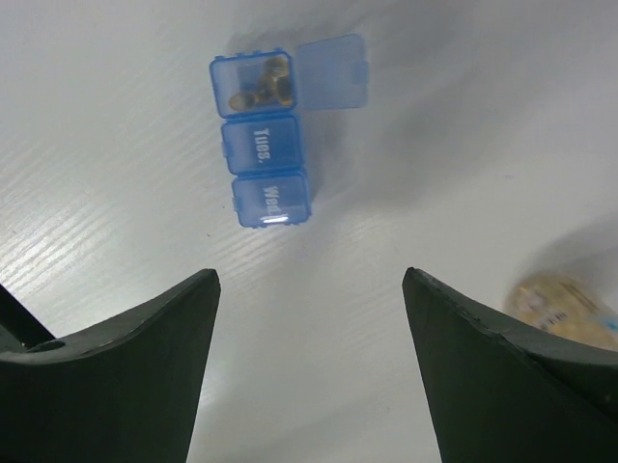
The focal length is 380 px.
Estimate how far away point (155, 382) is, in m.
0.091
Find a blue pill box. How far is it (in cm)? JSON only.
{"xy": [277, 198], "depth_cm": 19.6}
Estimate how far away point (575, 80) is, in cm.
18.9
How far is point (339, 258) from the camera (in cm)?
23.1
